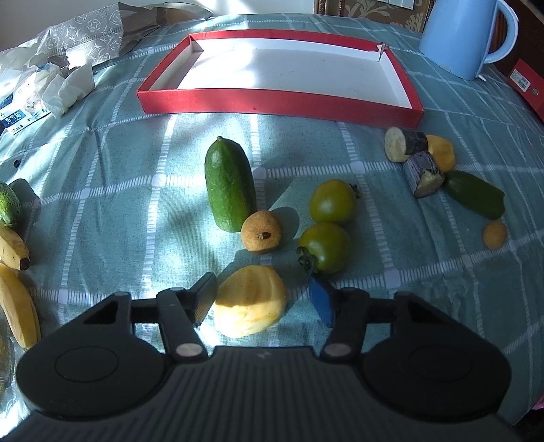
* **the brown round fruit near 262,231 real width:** 0.029 metres
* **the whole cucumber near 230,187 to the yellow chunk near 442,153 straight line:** 0.210 metres
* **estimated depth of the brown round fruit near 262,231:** 0.163 metres
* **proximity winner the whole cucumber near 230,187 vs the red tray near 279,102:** the whole cucumber
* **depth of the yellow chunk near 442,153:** 0.202 metres
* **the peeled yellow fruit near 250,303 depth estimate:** 0.133 metres
